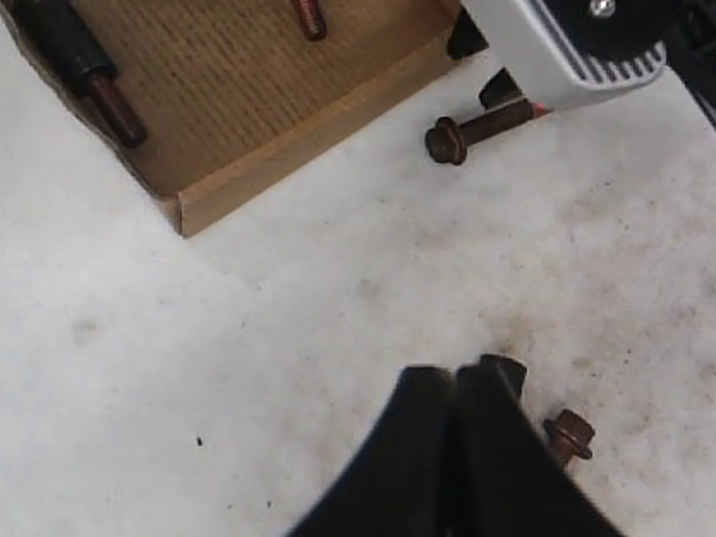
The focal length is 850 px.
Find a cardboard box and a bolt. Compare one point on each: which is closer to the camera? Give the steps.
Cardboard box: at (241, 102), depth ≈ 33.6 cm
Bolt: at (569, 433), depth ≈ 30.0 cm
Depths: 30.0 < 33.6
Answer: bolt
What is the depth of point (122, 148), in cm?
31.7
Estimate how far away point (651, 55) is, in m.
0.170
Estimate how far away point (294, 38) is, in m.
0.351
